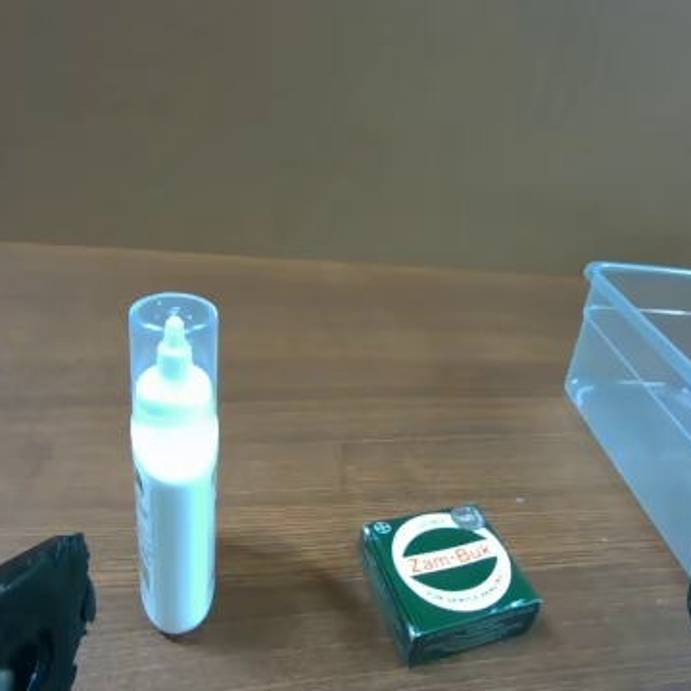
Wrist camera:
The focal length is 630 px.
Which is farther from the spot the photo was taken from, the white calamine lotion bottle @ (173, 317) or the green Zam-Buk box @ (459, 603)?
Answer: green Zam-Buk box
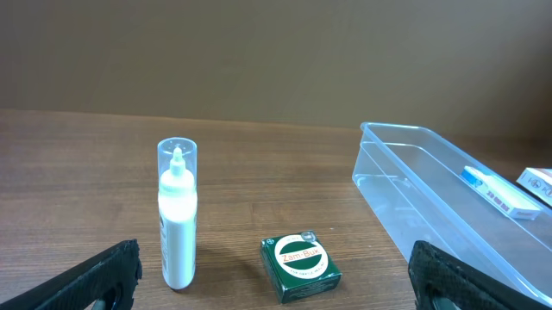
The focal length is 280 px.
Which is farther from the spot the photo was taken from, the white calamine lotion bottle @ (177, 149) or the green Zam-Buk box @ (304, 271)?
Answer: green Zam-Buk box
